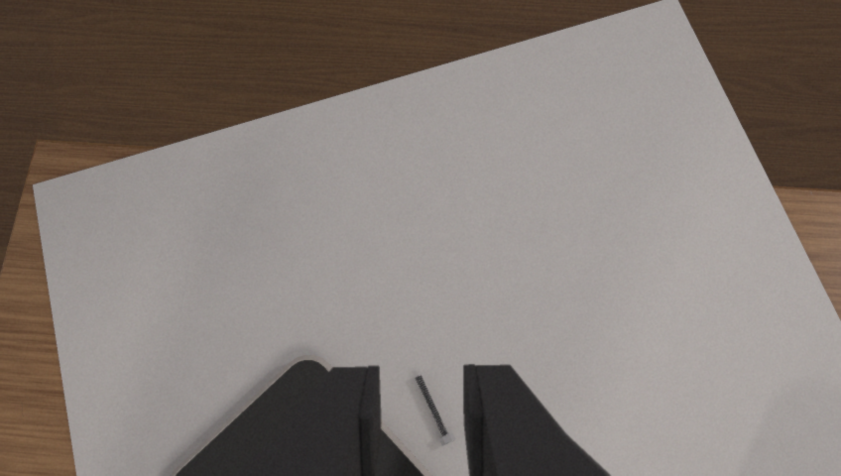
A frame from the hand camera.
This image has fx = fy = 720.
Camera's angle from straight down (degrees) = 18
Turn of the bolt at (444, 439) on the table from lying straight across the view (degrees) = 65
